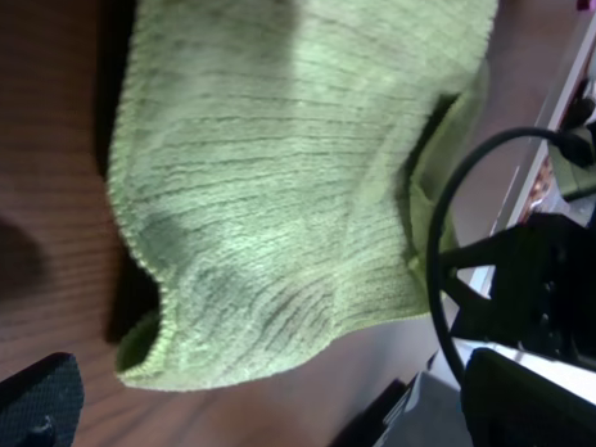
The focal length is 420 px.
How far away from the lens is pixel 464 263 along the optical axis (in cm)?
26.8

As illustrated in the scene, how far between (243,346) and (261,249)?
0.038 metres

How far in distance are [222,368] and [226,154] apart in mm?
76

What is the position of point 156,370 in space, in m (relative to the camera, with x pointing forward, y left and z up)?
(0.119, 0.042, -0.043)

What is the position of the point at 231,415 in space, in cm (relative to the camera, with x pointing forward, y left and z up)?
(22.0, 3.6, -10.3)

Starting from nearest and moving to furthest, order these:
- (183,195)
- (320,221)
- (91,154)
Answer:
(91,154) → (183,195) → (320,221)

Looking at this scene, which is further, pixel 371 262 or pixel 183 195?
pixel 371 262

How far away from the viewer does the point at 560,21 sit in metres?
0.598

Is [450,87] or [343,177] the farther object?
[450,87]

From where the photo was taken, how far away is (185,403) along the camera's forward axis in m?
0.179

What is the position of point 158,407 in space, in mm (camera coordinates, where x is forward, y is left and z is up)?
(163, 56, -74)

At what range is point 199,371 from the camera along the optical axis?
0.137 m

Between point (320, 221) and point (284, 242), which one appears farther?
point (320, 221)

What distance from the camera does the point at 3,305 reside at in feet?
0.315

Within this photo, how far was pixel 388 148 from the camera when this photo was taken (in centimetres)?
23.7

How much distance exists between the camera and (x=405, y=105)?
226 mm

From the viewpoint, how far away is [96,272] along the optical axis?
115 millimetres

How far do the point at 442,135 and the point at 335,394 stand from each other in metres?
0.239

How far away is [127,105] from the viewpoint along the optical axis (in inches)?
3.63

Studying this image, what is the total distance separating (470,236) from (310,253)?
1.724 ft

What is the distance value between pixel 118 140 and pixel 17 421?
0.198ft

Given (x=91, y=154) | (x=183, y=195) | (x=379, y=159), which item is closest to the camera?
(x=91, y=154)

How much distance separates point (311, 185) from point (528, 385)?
4.86 inches
